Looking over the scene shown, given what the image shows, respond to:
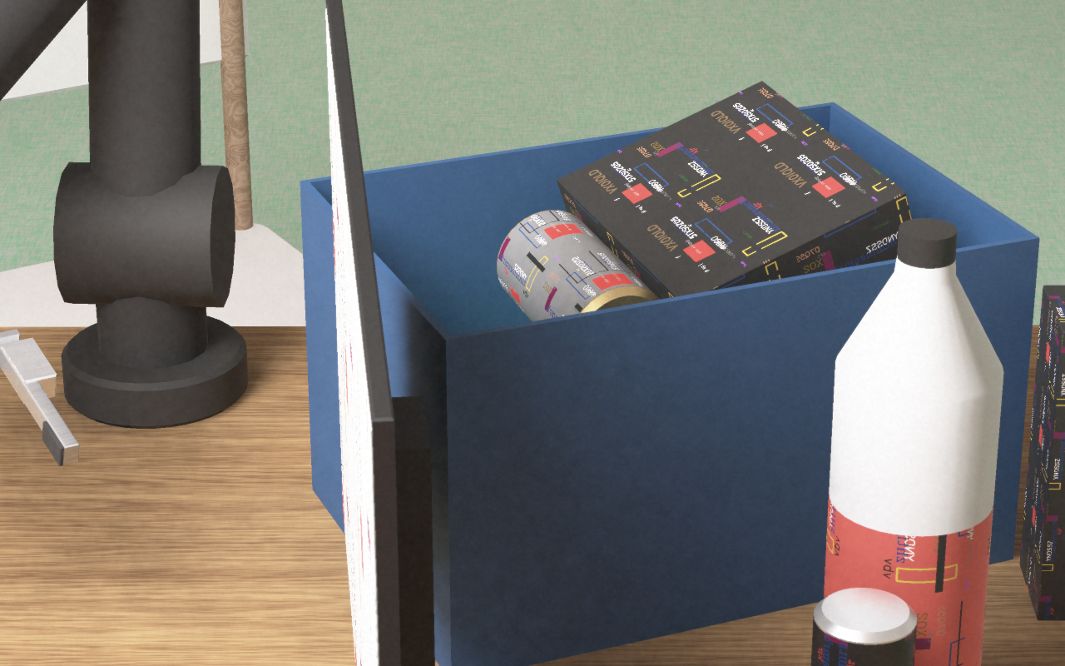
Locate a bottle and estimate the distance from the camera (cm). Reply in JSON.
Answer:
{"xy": [918, 449], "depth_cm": 139.7}

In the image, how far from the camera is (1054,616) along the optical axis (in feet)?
5.378

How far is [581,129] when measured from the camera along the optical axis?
4.747 metres

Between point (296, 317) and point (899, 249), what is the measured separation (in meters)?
1.570

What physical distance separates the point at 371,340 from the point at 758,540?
2.094 feet

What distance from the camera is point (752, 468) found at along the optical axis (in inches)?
63.09

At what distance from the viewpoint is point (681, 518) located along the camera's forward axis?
1.597m

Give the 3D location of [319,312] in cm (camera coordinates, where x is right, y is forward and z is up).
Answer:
(-13.5, 171.2, 1.3)

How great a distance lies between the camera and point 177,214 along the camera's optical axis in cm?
183.7

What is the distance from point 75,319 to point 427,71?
2.206m

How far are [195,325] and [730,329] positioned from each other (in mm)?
486

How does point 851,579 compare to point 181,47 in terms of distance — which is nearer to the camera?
point 851,579

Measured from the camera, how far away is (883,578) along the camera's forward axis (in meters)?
1.433

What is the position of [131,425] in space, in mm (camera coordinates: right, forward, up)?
(-278, 1875, -64)

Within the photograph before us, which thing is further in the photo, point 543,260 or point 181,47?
point 181,47

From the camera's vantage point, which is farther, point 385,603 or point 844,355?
point 844,355

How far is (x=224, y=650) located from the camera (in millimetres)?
1612

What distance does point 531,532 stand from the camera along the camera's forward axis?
1559 millimetres
